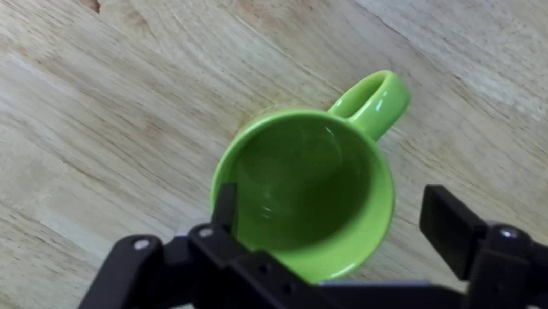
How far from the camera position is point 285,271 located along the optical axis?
0.092 m

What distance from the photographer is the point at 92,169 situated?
0.878 ft

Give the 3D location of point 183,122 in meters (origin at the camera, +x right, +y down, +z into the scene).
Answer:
(-0.064, -0.023, 0.262)

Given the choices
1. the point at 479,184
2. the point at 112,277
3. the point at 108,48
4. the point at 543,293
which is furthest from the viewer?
the point at 479,184

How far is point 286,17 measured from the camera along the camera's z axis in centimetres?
25.1

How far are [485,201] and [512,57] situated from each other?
0.335ft

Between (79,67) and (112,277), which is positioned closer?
(112,277)

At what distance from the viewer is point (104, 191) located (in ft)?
0.889

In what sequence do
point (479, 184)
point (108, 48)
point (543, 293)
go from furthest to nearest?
point (479, 184) > point (108, 48) > point (543, 293)

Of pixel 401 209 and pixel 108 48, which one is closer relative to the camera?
pixel 108 48

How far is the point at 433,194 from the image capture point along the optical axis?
0.153 m

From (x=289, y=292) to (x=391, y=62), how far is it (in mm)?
211

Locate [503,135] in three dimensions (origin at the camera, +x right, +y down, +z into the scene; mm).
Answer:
(161, -13, 269)

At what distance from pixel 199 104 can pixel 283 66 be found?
2.50 inches

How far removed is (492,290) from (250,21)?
0.213 m

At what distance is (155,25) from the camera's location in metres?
0.250

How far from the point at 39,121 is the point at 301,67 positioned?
18.8 centimetres

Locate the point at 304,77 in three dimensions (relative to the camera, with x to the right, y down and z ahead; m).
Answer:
(0.020, -0.053, 0.258)

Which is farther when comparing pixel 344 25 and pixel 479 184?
pixel 479 184

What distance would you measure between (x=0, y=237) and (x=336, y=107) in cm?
26.6

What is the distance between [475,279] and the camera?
0.090 metres

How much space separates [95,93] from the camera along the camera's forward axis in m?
0.257

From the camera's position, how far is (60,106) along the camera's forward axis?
10.17 inches
